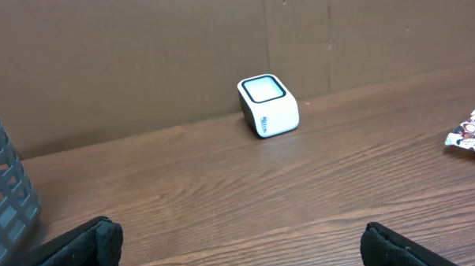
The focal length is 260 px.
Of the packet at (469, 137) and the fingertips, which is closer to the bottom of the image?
the fingertips
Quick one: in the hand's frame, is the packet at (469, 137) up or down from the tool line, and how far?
75 mm down
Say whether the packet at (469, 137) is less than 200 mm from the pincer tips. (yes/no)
no
